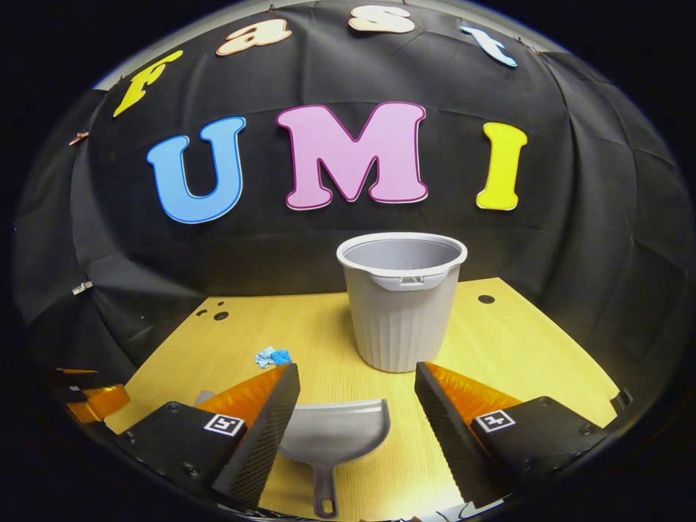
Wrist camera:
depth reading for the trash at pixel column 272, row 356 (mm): 415
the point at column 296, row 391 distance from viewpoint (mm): 129
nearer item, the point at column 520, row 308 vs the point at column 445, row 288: point at column 445, row 288
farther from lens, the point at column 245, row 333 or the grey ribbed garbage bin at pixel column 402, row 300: point at column 245, row 333
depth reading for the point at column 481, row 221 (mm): 524
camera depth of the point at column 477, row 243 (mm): 558
